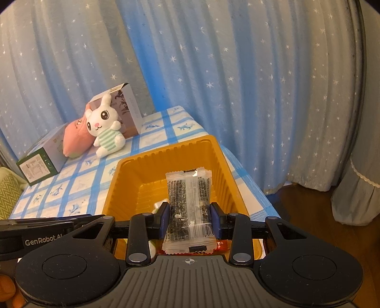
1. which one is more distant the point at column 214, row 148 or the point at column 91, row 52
the point at column 91, row 52
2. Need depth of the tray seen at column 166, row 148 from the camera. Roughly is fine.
37 centimeters
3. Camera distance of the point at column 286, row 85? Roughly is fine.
71 centimeters
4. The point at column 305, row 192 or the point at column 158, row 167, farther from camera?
the point at column 305, row 192
